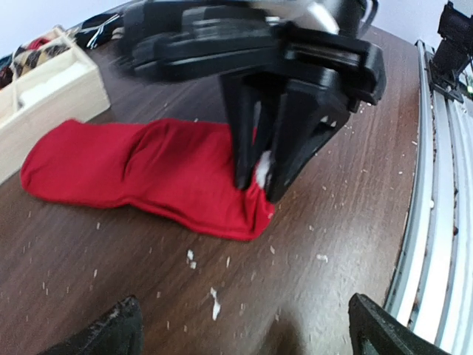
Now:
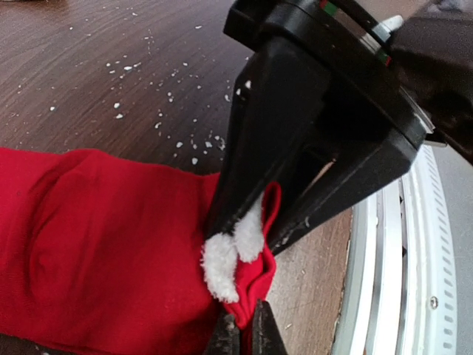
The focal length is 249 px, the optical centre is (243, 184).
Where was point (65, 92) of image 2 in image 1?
[203, 110]
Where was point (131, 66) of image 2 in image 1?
hidden
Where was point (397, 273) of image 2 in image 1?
[447, 244]
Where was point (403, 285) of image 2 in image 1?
[453, 255]
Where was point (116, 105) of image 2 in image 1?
hidden
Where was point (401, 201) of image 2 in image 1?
[456, 192]
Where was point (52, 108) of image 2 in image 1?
[195, 120]
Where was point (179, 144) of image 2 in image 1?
hidden
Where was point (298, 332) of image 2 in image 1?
[365, 268]
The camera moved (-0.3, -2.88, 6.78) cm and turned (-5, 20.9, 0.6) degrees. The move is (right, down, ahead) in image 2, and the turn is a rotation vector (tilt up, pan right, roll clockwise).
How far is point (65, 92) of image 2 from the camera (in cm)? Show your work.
Match in image 1: (203, 110)
Lens distortion: too large to triangulate
Depth ~ 12.2 cm
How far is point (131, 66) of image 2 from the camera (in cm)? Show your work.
Match in image 1: hidden, so can't triangulate
Depth ~ 15.3 cm
